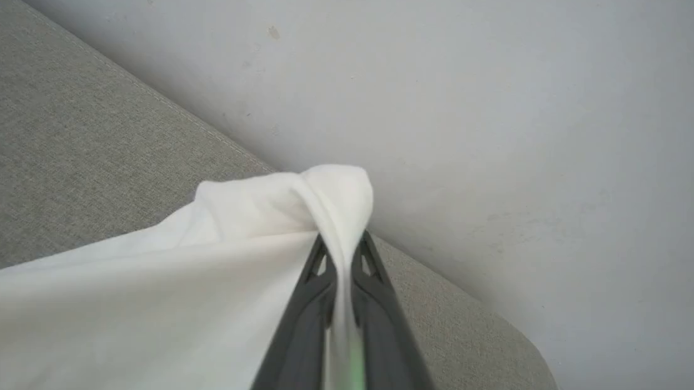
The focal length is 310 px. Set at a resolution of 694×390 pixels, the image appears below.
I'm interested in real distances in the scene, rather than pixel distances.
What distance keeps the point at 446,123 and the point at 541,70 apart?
74 mm

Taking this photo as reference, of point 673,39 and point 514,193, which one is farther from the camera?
point 514,193

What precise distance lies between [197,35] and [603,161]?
35.5 cm

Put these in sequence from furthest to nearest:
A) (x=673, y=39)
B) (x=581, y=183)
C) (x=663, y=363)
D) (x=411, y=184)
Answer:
(x=663, y=363) → (x=411, y=184) → (x=581, y=183) → (x=673, y=39)

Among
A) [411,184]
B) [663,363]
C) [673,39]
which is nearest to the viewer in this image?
[673,39]

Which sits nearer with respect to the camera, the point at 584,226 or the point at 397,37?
the point at 397,37

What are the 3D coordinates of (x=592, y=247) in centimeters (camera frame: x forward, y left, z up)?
(28.8, -23.2, -5.0)

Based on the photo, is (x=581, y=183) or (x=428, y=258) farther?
(x=428, y=258)

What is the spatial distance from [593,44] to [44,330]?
0.338m

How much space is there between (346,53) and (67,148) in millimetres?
203

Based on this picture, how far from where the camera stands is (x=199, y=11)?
261 millimetres

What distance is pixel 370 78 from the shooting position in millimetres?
248

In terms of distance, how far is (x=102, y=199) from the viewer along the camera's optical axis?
188 mm

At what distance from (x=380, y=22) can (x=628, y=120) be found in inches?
6.98

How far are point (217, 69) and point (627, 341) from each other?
22.76 inches

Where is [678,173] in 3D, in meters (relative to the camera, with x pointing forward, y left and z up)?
(0.207, -0.233, 0.015)

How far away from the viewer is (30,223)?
0.536 ft

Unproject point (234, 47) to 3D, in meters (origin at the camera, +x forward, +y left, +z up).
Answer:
(0.276, 0.102, 0.133)

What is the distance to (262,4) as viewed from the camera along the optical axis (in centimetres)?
23.4

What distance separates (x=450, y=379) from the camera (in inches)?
9.83

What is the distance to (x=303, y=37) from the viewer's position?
0.243m

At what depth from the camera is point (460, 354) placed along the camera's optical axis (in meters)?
0.272

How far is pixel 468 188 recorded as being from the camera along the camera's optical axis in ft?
0.965
